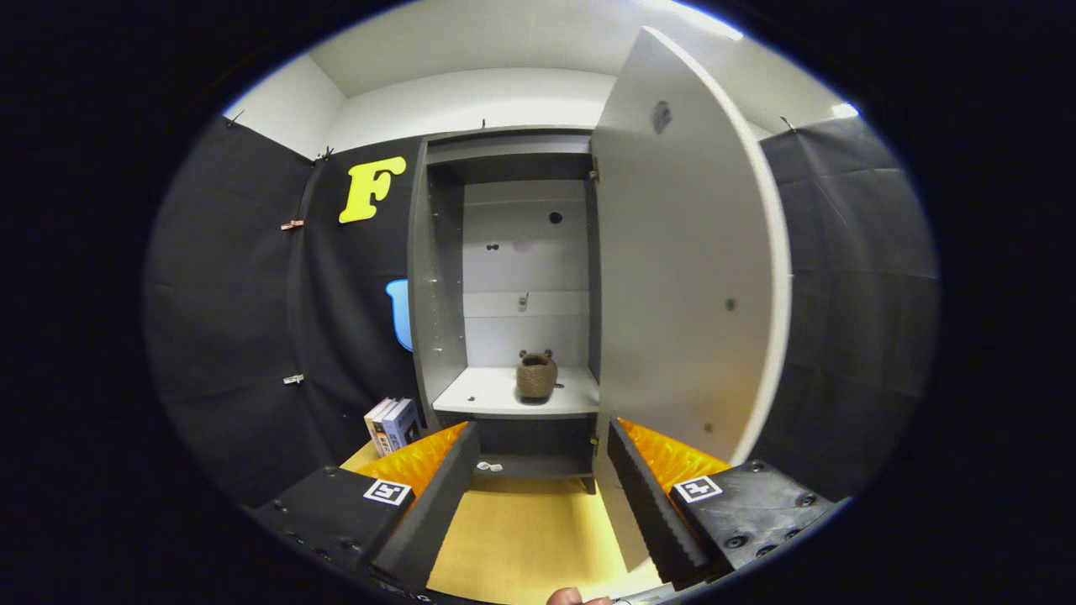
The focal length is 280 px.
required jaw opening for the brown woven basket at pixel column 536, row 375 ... 82 mm
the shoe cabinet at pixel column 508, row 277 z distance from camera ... 735 mm
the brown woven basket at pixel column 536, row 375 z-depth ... 513 mm
